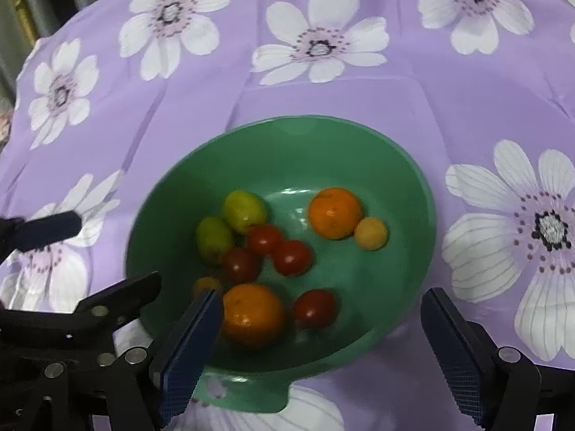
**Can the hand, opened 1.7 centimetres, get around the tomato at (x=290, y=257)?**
no

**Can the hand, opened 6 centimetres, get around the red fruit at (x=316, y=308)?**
yes

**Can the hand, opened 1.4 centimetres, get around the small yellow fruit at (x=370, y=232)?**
no

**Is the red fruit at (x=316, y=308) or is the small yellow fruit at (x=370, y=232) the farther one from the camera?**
small yellow fruit

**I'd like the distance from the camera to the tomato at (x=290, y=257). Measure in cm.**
23.2

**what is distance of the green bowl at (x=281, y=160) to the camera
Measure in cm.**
27.7

